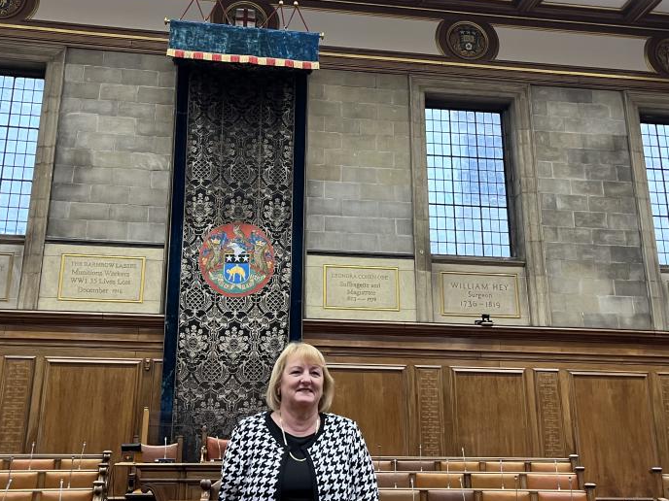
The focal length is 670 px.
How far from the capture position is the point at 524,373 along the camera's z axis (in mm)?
9497

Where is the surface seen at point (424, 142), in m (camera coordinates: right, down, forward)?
(1.39, -1.69, 10.42)

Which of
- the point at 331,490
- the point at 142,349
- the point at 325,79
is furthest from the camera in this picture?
the point at 325,79

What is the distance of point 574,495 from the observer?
5.10 m

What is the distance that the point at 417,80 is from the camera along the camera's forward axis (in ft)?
34.8

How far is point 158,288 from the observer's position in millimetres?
9064

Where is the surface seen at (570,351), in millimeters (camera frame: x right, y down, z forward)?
(3351, 1447, 9653)

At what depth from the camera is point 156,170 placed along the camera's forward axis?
31.3ft

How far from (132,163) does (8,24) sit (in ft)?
9.22

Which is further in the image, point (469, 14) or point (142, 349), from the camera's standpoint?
point (469, 14)

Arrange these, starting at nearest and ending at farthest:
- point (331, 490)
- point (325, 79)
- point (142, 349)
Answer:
point (331, 490)
point (142, 349)
point (325, 79)

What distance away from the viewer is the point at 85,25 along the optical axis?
9.85 meters

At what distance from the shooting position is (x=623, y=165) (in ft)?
35.2

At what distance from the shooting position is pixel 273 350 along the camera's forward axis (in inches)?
355

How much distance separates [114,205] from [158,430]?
10.5ft

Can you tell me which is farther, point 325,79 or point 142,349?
point 325,79

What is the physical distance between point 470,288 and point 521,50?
4.15 meters

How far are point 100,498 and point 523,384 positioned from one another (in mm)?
6347

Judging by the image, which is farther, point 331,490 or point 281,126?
point 281,126

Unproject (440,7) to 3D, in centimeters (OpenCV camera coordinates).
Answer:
(169, -392, 1080)

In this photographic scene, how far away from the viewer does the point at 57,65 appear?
9666 millimetres

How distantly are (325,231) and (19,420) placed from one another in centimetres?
477

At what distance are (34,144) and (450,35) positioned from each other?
6.72 m
